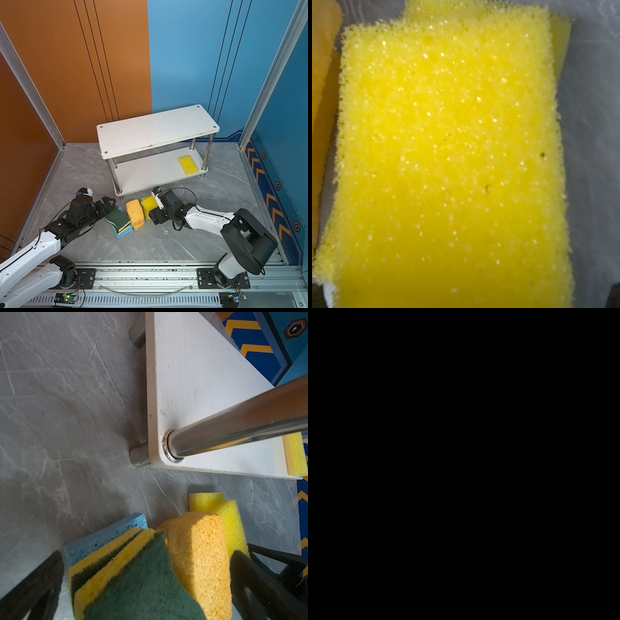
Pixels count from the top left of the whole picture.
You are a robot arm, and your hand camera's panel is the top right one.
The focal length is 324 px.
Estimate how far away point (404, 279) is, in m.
0.088
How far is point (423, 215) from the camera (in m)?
0.091
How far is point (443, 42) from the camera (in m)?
0.101
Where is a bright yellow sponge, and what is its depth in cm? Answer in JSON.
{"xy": [449, 162], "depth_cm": 9.3}
